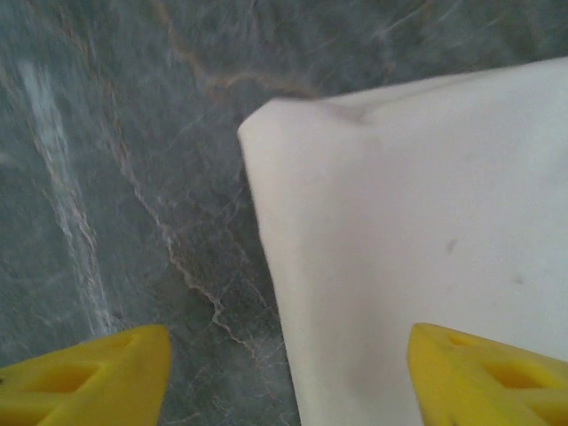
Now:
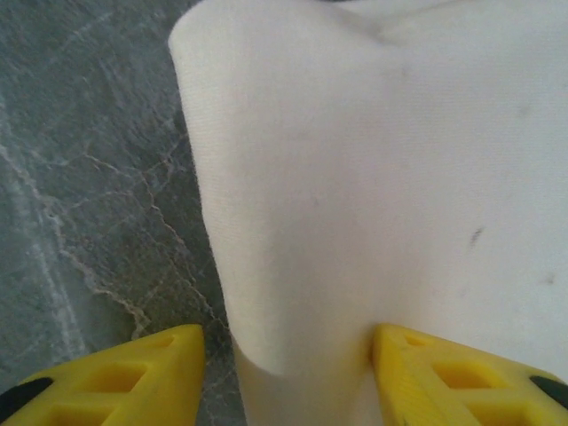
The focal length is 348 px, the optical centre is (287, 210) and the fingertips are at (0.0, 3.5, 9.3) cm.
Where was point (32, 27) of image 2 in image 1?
[161, 128]
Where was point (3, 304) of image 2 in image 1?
[137, 294]
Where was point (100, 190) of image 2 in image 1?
[195, 220]
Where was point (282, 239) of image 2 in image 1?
[308, 248]
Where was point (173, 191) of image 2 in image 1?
[239, 220]
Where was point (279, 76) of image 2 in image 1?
[300, 147]
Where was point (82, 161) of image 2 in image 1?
[185, 202]
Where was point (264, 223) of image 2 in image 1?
[296, 238]
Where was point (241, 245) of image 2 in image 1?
[284, 253]
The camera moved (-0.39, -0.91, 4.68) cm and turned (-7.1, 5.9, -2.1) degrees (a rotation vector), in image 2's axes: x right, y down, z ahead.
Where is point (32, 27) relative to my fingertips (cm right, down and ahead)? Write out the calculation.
In image 1: (161, 128)
Lens distortion: small
Without the rotation = (161, 128) rotated by (7.1, -5.9, 2.1) degrees = (117, 70)
Shift in x = 117 - 32 = 85 px
Pixels from centre = 117 - 287 = -170 px
Depth = (focal length * move right - pixels from centre * move ahead) / shift = (348 * (-0.39) - (-170) * 4.68) / 85 = (-135.72 - (-795.6)) / 85 = 659.88 / 85 = 7.8 cm
Right of the camera = (x - centre x) * depth / focal length = (32 - 287) * 7.8 / 348 = -5.7 cm
Down from the camera = (y - centre y) * depth / focal length = (27 - 210) * 7.8 / 348 = -4.1 cm
From the fingertips = (right, down, depth) - fingertips = (-5.7, -4.1, 7.8) - (0.0, 3.5, 9.3) = (-5.7, -7.6, -1.5) cm
Is that point where the fingertips would close? no
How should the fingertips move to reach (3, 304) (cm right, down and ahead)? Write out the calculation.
In image 1: (137, 294)
Lens distortion: small
Without the rotation = (137, 294) rotated by (7.1, -5.9, 2.1) degrees = (94, 246)
Shift in x = 94 - 3 = 91 px
Pixels from centre = 94 - 287 = -193 px
Depth = (focal length * move right - pixels from centre * move ahead) / shift = (348 * (-0.39) - (-193) * 4.68) / 91 = (-135.72 - (-903.24)) / 91 = 767.52 / 91 = 8.4 cm
Right of the camera = (x - centre x) * depth / focal length = (3 - 287) * 8.4 / 348 = -6.9 cm
Down from the camera = (y - centre y) * depth / focal length = (304 - 210) * 8.4 / 348 = 2.3 cm
From the fingertips = (right, down, depth) - fingertips = (-6.9, 2.3, 8.4) - (0.0, 3.5, 9.3) = (-6.9, -1.2, -0.9) cm
Is that point where the fingertips would close? no
